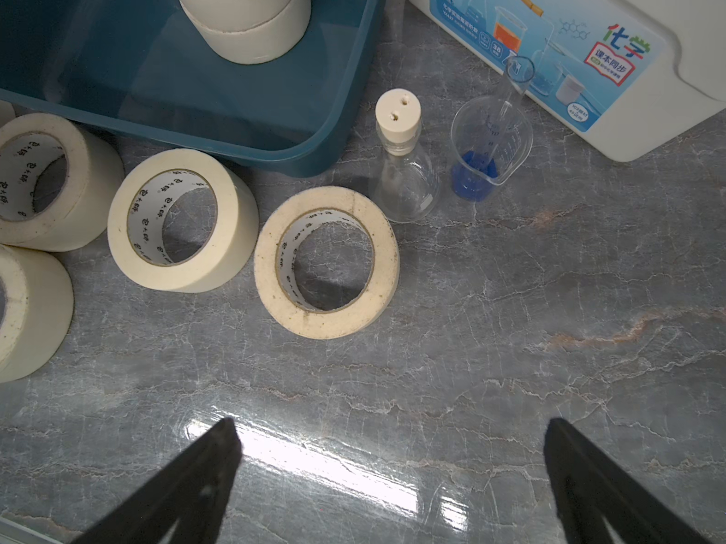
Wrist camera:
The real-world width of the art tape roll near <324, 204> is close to 11.8 cm.
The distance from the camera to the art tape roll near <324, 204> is 25.9 cm.
